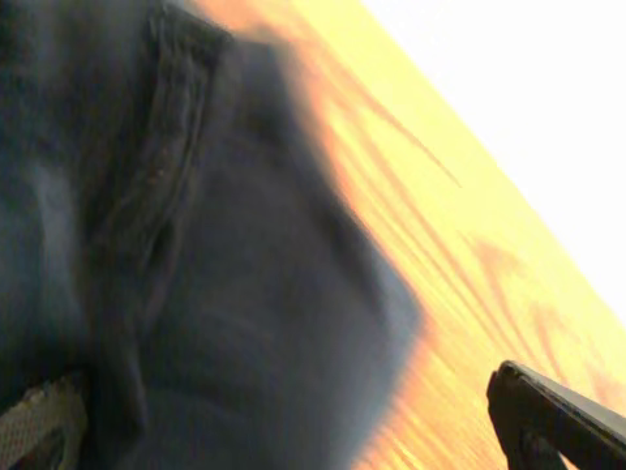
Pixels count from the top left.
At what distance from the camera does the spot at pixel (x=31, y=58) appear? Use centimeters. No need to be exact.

22 cm.

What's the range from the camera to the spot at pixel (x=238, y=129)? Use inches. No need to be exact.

11 in.

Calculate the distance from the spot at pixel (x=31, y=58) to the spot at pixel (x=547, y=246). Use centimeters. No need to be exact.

46 cm.

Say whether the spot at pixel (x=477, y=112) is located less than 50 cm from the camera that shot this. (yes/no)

Yes.

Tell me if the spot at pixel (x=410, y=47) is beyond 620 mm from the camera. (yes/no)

No.

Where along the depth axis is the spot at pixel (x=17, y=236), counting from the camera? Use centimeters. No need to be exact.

20 cm.

